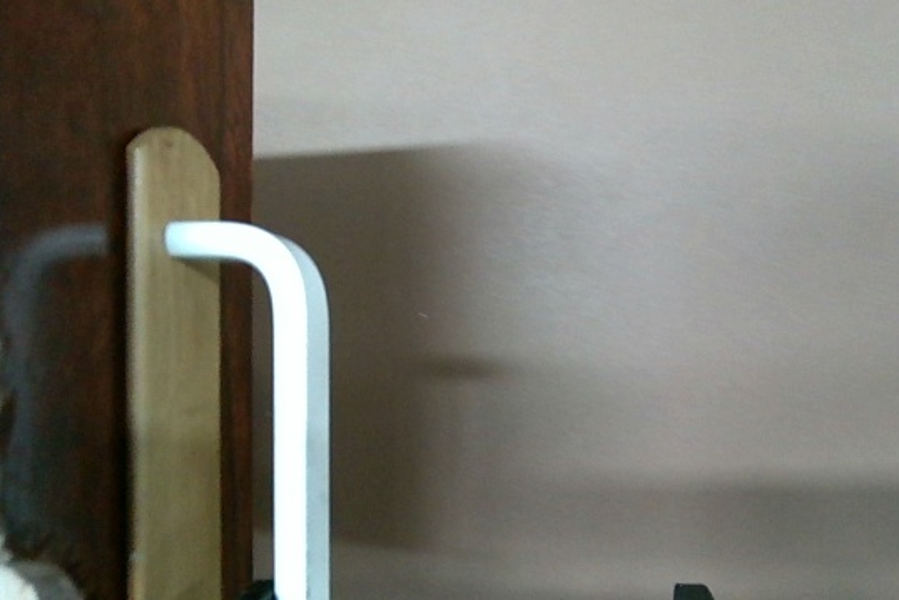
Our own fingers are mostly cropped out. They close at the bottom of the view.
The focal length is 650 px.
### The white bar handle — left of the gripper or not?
yes

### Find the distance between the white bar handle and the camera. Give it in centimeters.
13.7 cm

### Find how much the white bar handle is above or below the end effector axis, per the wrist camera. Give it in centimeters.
8.2 cm up

